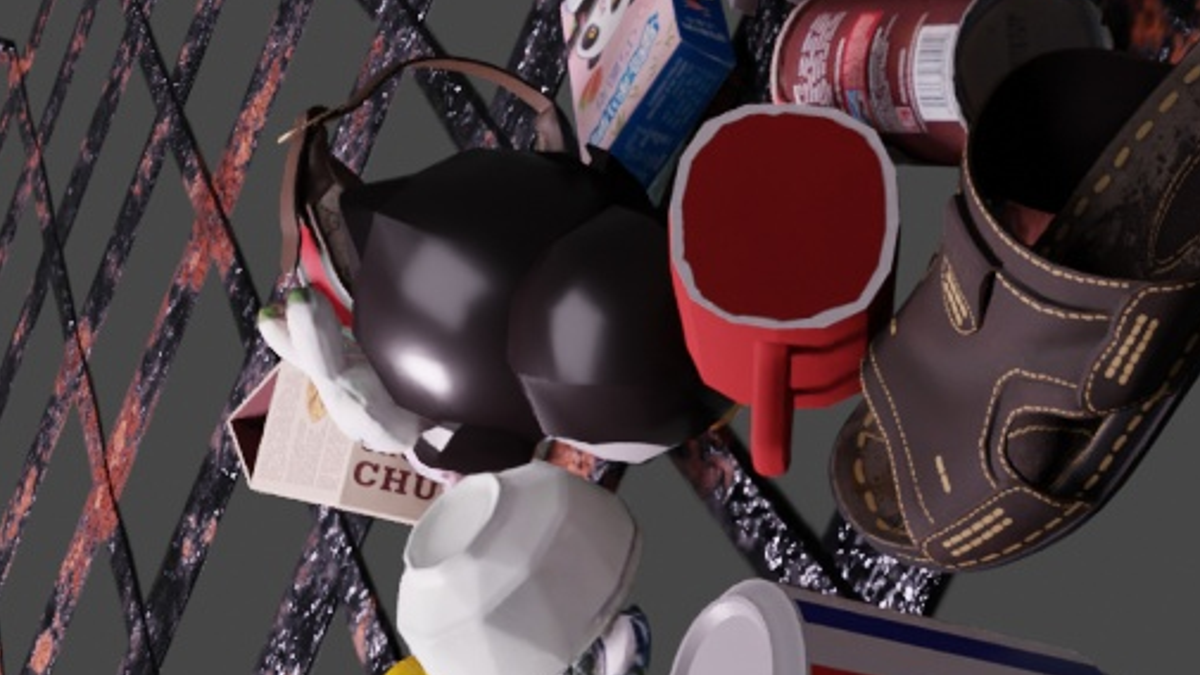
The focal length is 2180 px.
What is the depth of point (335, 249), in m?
1.003
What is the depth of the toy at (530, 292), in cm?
90.4
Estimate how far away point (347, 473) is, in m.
1.101
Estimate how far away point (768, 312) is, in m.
0.744
